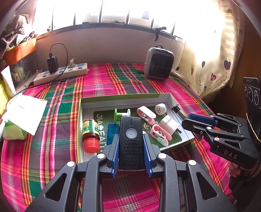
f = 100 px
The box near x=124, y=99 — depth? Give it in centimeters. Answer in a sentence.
It's roughly 24.3 centimetres from the lens.
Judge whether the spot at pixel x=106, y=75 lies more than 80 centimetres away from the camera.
Nope.
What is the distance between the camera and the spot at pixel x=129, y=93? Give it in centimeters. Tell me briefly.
30.4 centimetres.
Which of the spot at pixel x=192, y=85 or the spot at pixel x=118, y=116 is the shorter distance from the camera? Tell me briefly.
The spot at pixel x=118, y=116.
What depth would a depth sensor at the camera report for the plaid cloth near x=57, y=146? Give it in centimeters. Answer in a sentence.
That's 15.1 centimetres.
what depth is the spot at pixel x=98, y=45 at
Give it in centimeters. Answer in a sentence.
It's 42.4 centimetres away.
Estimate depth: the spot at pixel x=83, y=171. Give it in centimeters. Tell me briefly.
6.2 centimetres, roughly.
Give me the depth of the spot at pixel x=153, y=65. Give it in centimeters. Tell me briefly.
Depth: 35.5 centimetres.
